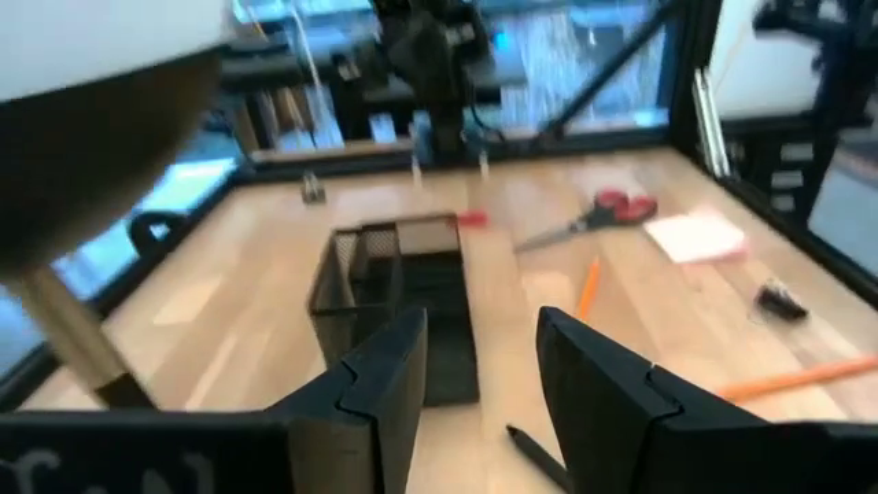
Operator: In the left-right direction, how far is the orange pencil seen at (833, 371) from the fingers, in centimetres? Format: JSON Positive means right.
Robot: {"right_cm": 26.9}
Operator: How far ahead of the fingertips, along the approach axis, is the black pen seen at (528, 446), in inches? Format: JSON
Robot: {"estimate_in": 5.1}
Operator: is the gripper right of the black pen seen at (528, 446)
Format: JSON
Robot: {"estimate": false}
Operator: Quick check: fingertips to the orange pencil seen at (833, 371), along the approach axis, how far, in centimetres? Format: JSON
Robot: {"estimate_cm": 17.1}
